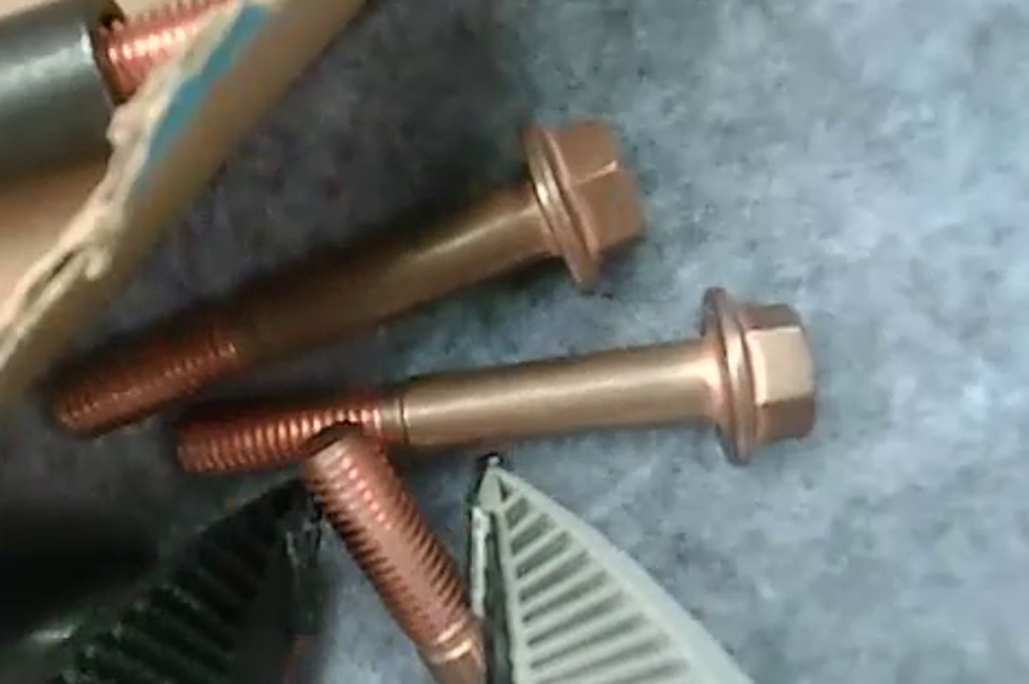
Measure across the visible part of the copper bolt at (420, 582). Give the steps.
Physical size ≈ 1.0 cm
Endpoints: (385, 605), (453, 561)
Apparent size = √((453 − 385)² + (605 − 561)²) = 81 px
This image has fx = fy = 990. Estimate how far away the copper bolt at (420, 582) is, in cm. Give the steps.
Depth = focal length × physical size / apparent size = 990 × 1.0 / 81 = 12.2 cm
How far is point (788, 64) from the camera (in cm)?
11.3
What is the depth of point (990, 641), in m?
0.126
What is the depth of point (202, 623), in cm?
10.2
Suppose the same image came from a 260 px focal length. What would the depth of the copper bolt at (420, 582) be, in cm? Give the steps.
Depth = focal length × physical size / apparent size = 260 × 1.0 / 81 = 3.2 cm
